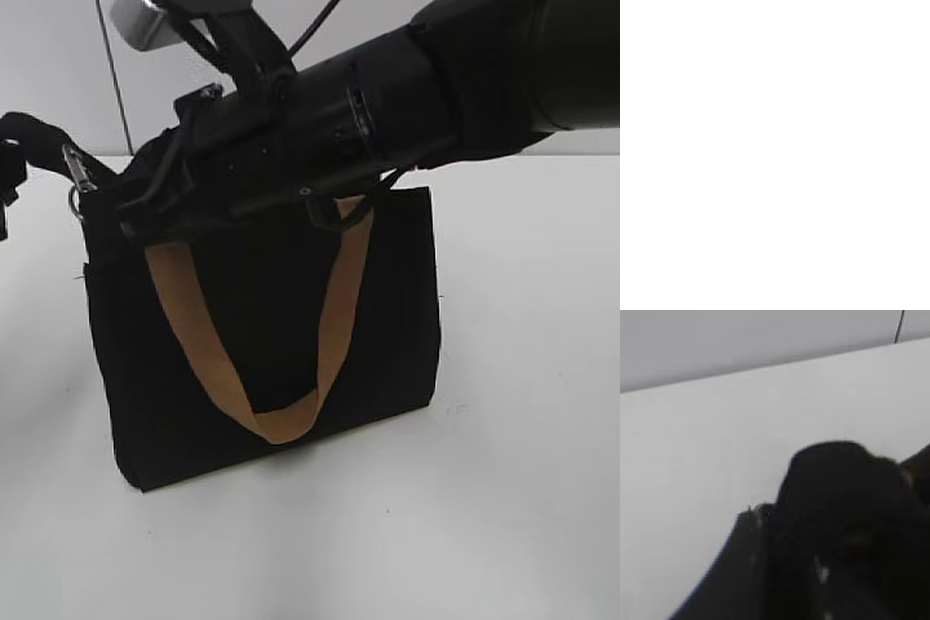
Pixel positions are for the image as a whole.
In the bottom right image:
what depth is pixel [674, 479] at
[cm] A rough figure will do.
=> About 40 centimeters
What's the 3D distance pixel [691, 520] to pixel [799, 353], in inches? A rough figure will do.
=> About 9 inches
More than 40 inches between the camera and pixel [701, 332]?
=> No
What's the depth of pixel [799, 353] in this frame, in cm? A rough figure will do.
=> About 53 centimeters
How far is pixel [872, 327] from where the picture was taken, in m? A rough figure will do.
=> About 0.55 meters
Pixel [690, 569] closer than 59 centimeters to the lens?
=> Yes
